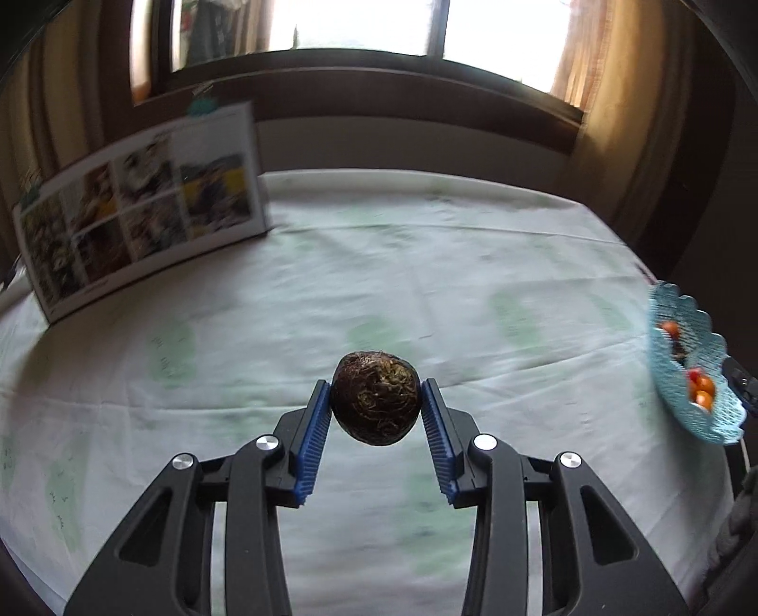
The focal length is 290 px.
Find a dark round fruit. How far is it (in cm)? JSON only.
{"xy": [374, 396], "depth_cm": 10.0}
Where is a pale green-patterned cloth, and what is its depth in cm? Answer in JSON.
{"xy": [511, 298], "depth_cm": 24.6}
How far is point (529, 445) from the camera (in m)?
0.15
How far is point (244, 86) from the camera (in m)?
0.42
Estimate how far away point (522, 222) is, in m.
0.35
